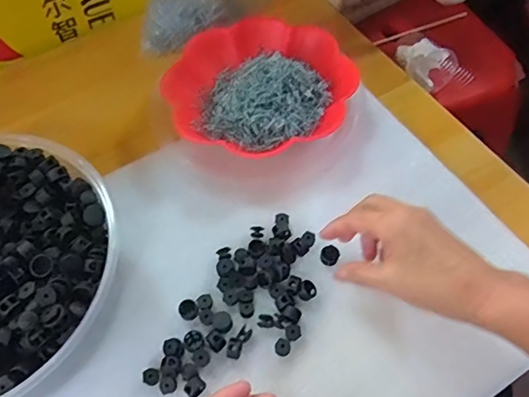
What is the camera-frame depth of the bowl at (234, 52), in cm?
57.0
